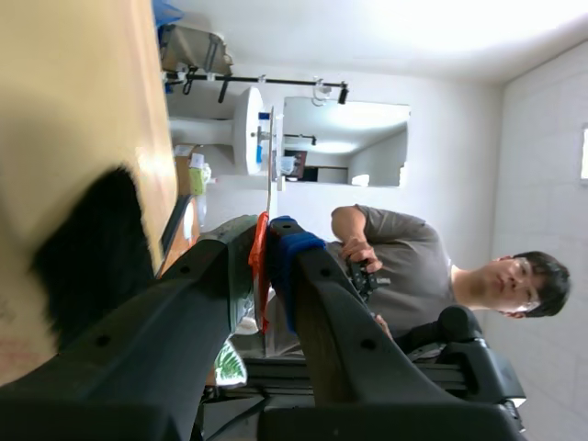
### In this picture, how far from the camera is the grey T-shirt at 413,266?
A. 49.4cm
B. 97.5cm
B

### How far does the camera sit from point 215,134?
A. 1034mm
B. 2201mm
B

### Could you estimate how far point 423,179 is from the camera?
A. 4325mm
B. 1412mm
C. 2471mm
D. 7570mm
C

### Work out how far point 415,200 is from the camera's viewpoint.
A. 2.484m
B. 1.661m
A

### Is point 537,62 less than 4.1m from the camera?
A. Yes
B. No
A

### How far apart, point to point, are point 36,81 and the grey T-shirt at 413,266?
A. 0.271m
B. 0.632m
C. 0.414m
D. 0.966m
D

